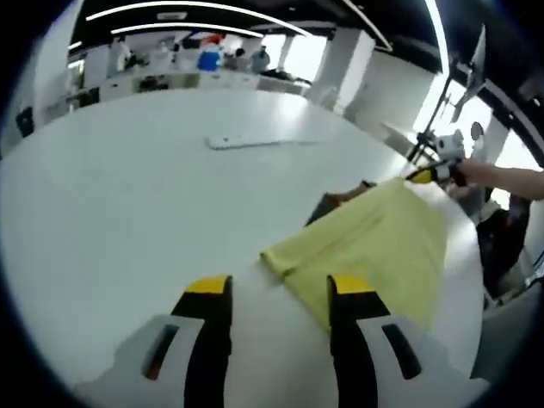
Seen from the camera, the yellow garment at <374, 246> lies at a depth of 18 cm.
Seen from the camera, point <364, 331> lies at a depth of 5 cm.
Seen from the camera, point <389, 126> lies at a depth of 172 cm.
